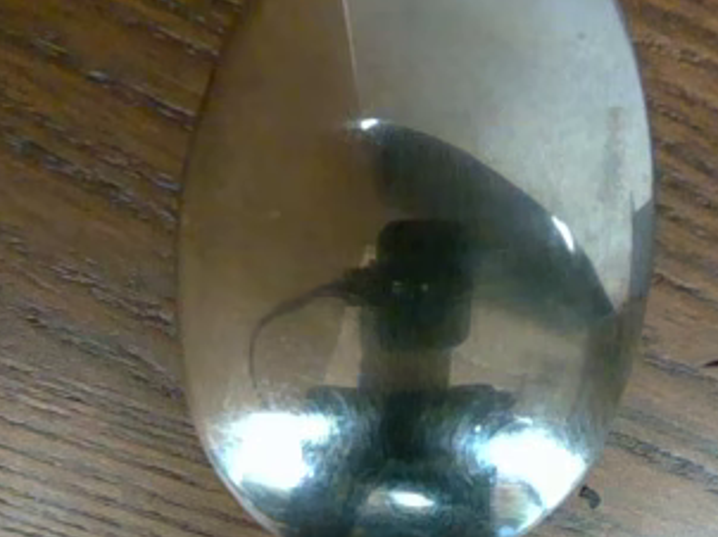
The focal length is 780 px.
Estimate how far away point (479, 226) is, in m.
0.069
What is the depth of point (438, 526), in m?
0.078
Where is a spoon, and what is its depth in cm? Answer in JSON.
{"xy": [414, 215], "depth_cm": 6.9}
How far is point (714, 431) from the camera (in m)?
0.085
